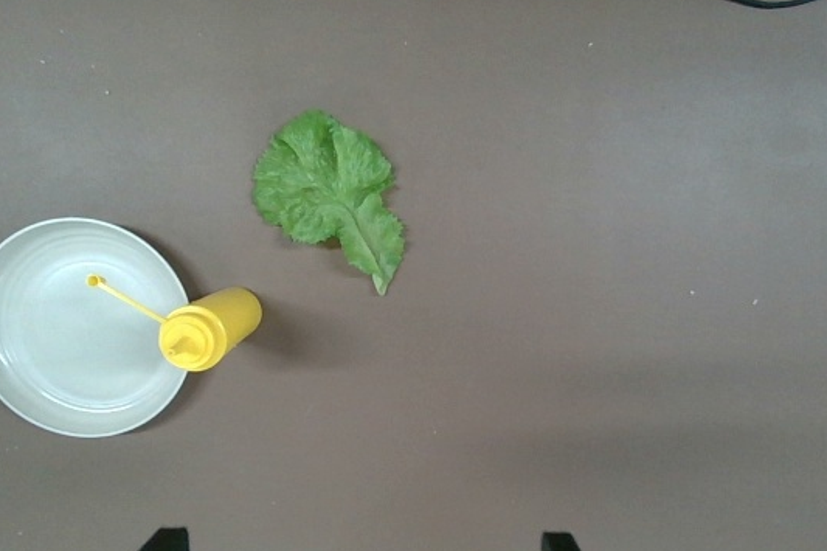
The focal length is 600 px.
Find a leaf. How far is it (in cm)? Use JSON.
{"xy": [321, 173], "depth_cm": 53.4}
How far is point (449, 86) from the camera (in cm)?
53.9
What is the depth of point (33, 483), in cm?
57.8
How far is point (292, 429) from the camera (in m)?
0.582
